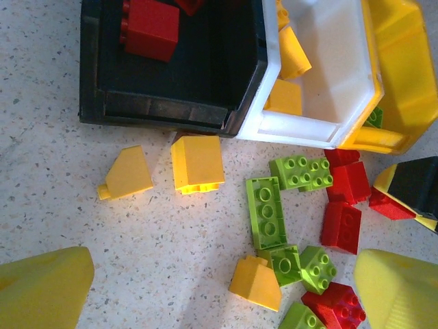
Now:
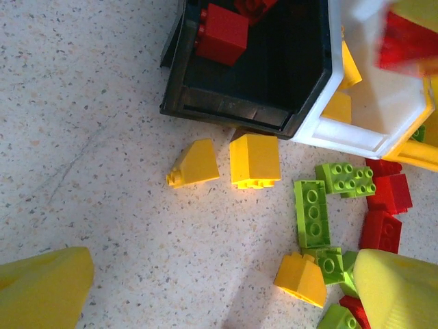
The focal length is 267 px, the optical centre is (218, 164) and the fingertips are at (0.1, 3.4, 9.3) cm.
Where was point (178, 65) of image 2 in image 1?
[87, 67]
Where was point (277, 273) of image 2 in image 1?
[232, 279]
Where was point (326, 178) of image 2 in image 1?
[279, 174]
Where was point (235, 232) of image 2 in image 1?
[182, 241]
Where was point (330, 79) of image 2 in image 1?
[267, 71]
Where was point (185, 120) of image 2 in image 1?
[118, 126]
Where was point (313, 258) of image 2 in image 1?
[265, 261]
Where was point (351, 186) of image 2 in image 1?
[306, 180]
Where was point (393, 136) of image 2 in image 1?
[345, 124]
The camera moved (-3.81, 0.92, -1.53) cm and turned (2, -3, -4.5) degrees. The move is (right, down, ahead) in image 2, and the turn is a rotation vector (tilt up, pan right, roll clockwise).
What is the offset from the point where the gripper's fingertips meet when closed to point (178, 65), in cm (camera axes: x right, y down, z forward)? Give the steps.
In image 1: (87, 67)
Lens distortion: small
Corrected for the turn = (87, 67) rotated by (-2, 3, 4.5) degrees = (113, 70)
Shift in x = 113 - 178 = -65 px
Pixels from centre = 113 - 218 = -105 px
Depth = (focal length · move right - pixels from centre · move ahead) / shift = (267 · (-3.81) - (-105) · (-1.53)) / (-65) = (-1017.27 - 160.65) / (-65) = -1177.92 / (-65) = 18.1 cm
Right of the camera = (x - centre x) · depth / focal length = (178 - 218) · 18.1 / 267 = -2.7 cm
Down from the camera = (y - centre y) · depth / focal length = (65 - 164) · 18.1 / 267 = -6.7 cm
Offset = (right, down, depth) - fingertips = (-2.7, -6.7, 18.1) - (0.1, 3.4, 9.3) = (-2.8, -10.1, 8.8) cm
Between the fingers? no
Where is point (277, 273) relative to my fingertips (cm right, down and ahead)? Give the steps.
In image 1: (232, 279)
Lens distortion: small
Corrected for the turn = (232, 279) rotated by (-2, 3, 4.5) degrees = (237, 292)
Shift in x = 237 - 277 = -40 px
Pixels from centre = 237 - 218 = 19 px
Depth = (focal length · move right - pixels from centre · move ahead) / shift = (267 · (-3.81) - 19 · (-1.53)) / (-40) = (-1017.27 - (-29.07)) / (-40) = -988.2 / (-40) = 24.7 cm
Right of the camera = (x - centre x) · depth / focal length = (277 - 218) · 24.7 / 267 = 5.5 cm
Down from the camera = (y - centre y) · depth / focal length = (273 - 164) · 24.7 / 267 = 10.1 cm
Offset = (right, down, depth) - fingertips = (5.5, 10.1, 24.7) - (0.1, 3.4, 9.3) = (5.4, 6.7, 15.4) cm
Between the fingers? no
